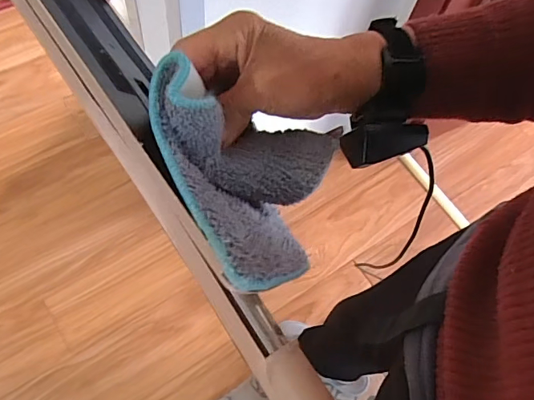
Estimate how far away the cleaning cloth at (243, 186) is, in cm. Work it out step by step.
Edges: (170, 52), (301, 275)
Actual size ≈ 17.6 cm
Apparent size = √((301 - 170)² + (275 - 52)²) = 259 px
Focal length ≈ 450 px
Depth = focal length × actual size / apparent size = 450 × 17.6 / 259 = 30.6 cm
